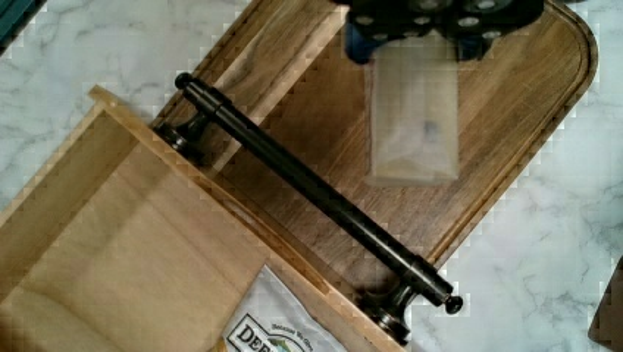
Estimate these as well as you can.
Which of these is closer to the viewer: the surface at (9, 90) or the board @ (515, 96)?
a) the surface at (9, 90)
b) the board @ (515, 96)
b)
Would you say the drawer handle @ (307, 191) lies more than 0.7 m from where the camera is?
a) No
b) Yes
a)
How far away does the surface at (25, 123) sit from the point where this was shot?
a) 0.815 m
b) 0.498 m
b)
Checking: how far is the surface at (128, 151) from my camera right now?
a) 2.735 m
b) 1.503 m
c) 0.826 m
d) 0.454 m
d)
